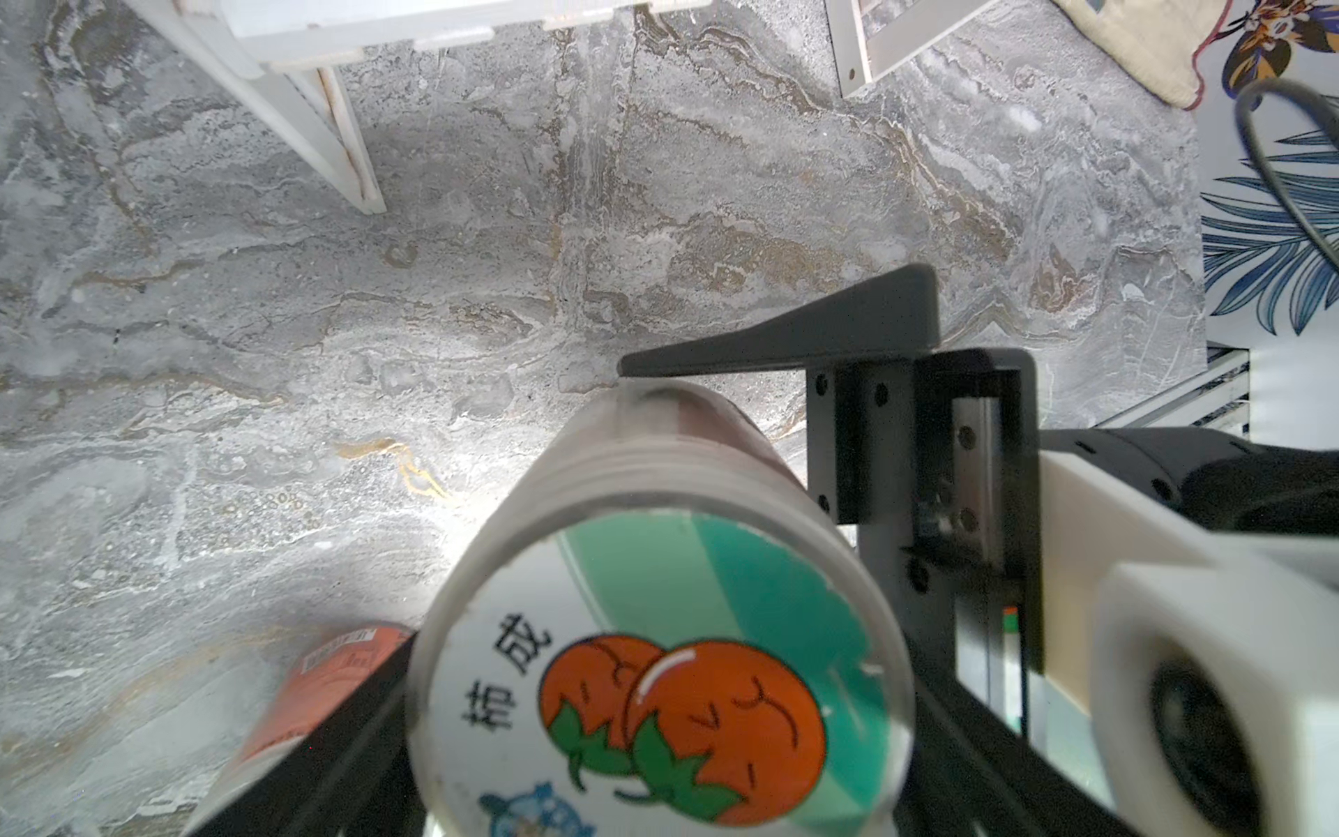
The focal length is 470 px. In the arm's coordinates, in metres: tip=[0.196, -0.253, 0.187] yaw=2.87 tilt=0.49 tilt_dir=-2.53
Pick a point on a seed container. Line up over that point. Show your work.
Seed container: pixel (653, 674)
Going straight down, the gripper lands at: (660, 657)
Gap right in the picture: about -0.011 m
Gap up in the picture: about 0.020 m, after correcting for the viewing angle (in raw pixels, the point is below the landing spot)
Picture right, in the arm's axes = (cos(yaw), sin(yaw)) = (cos(2.87), sin(2.87)) = (-0.963, 0.268)
Picture up, in the arm's axes = (-sin(yaw), cos(yaw)) = (-0.268, -0.963)
Move = gap right * picture right + gap up * picture up = -0.011 * (-0.963, 0.268) + 0.020 * (-0.268, -0.963) = (0.005, -0.022) m
New position = tip + move = (0.196, -0.253) + (0.005, -0.022) = (0.201, -0.275) m
Length of the move = sqrt(0.005^2 + (-0.022)^2) = 0.023 m
Lined up already (within 0.02 m)? 0.023 >= 0.02, so no
